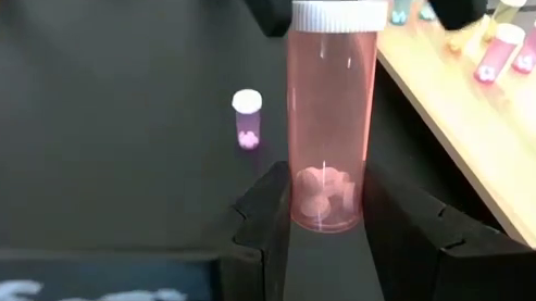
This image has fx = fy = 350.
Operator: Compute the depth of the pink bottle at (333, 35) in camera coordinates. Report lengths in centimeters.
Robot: Close to 8.3 centimeters.
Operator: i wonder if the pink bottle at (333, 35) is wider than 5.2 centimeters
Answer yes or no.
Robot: No.
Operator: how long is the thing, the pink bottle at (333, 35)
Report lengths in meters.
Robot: Maybe 0.062 meters.
